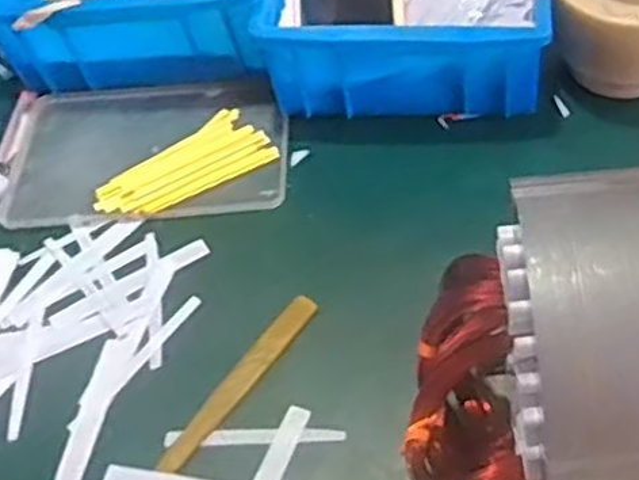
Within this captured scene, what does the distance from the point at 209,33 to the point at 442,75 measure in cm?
16.8

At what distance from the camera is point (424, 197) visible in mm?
565

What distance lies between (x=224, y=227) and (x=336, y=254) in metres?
0.08

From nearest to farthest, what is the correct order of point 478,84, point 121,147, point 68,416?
point 68,416 < point 478,84 < point 121,147

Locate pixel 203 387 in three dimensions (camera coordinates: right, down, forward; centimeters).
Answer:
(-6.2, 8.3, 50.6)

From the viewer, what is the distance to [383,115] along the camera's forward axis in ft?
1.98

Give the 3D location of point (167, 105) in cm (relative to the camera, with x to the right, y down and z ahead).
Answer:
(-10.8, -10.1, 64.3)

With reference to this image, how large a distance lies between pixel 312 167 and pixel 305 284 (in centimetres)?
9.6

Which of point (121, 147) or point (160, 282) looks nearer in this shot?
point (160, 282)

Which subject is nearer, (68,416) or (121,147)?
(68,416)

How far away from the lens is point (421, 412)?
40.3 cm

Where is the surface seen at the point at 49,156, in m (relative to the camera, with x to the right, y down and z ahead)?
(-0.181, -0.060, 0.623)

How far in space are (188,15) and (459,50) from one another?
0.19 metres

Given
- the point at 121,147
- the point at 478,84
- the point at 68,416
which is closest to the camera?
the point at 68,416

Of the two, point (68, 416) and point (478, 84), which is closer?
point (68, 416)

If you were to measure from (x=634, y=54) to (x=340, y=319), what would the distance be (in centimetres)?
27.3

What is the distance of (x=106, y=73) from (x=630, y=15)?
1.250 feet

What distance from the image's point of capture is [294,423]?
18.99 inches

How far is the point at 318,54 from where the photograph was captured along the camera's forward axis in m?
0.56

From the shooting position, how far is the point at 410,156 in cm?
58.7

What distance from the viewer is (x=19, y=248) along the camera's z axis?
58.8cm

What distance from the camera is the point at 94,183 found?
1.999ft

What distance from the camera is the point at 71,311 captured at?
0.55 meters
